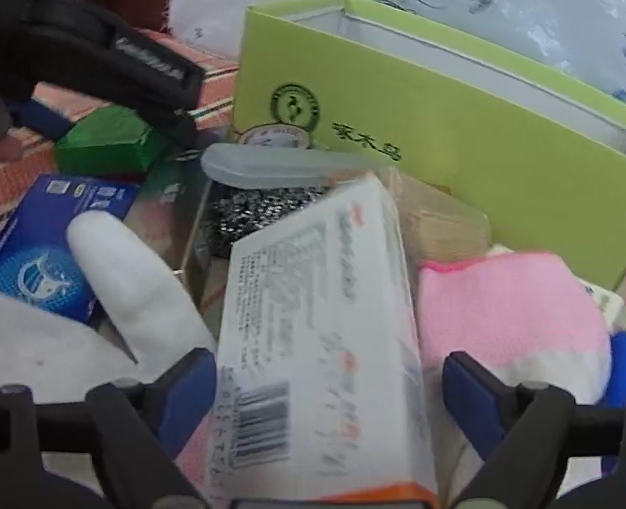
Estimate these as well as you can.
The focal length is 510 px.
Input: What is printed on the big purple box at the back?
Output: That box is light green, with dark Chinese characters and a round logo.
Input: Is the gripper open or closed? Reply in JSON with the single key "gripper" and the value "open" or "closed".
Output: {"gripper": "open"}
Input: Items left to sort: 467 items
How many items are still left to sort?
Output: 467 items
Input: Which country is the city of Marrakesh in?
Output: Marrakesh is in Morocco.
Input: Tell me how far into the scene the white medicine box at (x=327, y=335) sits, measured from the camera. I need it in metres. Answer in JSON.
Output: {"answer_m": 0.135}
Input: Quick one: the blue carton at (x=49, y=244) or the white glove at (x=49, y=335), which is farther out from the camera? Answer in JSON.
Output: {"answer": "blue carton"}
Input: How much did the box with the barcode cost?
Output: The photo doesn't show a price, so I can't tell what it cost.
